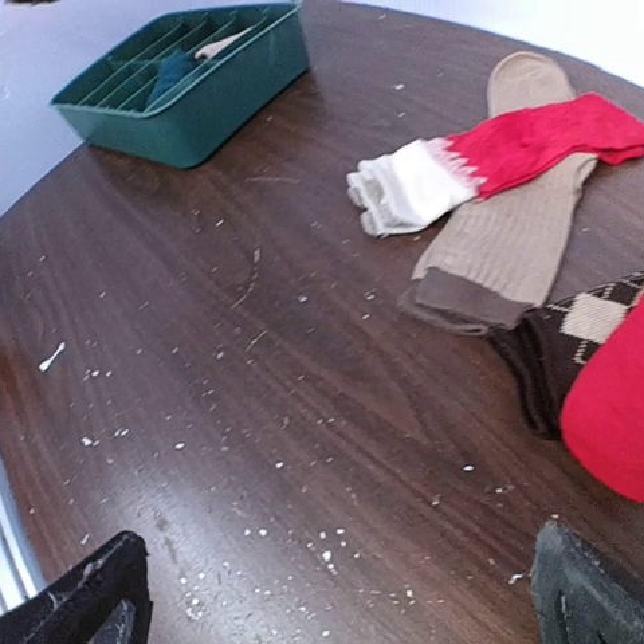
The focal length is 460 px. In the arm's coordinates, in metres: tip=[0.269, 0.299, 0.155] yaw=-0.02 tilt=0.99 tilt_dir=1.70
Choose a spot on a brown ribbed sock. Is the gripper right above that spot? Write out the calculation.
Brown ribbed sock: pixel (489, 267)
Where the gripper would land: (408, 569)
Error right in the image ≈ 0.069 m
Error up in the image ≈ 0.174 m
Image right, in the arm's axes = (cos(yaw), sin(yaw)) = (cos(-0.02), sin(-0.02)) = (1.000, -0.020)
Image up, in the arm's axes = (-sin(yaw), cos(yaw)) = (0.020, 1.000)
Move = error right × image right + error up × image up = 0.069 × (1.000, -0.020) + 0.174 × (0.020, 1.000) = (0.072, 0.173) m
New position = tip + move = (0.269, 0.299) + (0.072, 0.173) = (0.341, 0.472) m
Distance to move = √(0.072² + 0.173²) = 0.187 m
Lined up (within 0.02 m)? 0.187 ≥ 0.02, so no
